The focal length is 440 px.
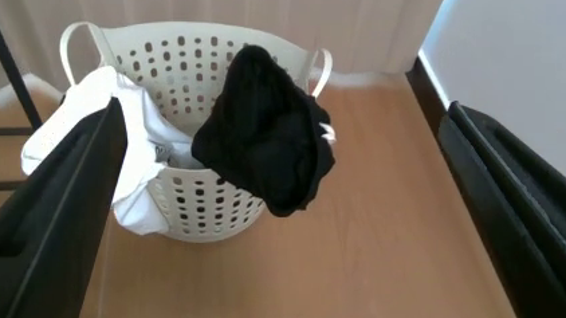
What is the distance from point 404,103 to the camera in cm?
130.8

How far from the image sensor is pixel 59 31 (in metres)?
1.029

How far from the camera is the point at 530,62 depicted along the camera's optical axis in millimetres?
882

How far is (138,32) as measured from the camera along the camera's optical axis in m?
0.843

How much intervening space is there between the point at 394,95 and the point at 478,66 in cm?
31.4

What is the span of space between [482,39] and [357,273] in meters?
0.599

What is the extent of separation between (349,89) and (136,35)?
2.254 ft

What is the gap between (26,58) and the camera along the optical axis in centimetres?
111.6

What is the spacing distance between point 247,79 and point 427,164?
66.6 cm

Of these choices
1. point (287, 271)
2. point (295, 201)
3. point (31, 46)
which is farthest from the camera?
point (31, 46)

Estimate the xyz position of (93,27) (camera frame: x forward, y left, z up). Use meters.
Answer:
(0.760, 0.343, 0.238)

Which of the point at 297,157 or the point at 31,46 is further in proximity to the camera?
the point at 31,46

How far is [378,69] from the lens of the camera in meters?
1.315

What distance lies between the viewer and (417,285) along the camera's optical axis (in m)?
0.951

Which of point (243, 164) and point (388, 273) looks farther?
point (388, 273)

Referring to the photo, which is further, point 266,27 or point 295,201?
point 266,27

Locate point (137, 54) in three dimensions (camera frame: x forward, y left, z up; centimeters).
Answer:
(86.7, 29.6, 21.4)

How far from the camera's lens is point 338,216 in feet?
3.384

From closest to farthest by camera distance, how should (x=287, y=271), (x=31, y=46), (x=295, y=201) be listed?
1. (x=295, y=201)
2. (x=287, y=271)
3. (x=31, y=46)

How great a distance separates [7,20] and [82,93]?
1.810ft

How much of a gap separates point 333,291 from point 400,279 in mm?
150

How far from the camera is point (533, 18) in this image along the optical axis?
865 mm

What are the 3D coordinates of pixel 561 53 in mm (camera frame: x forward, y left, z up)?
(808, -500, 192)
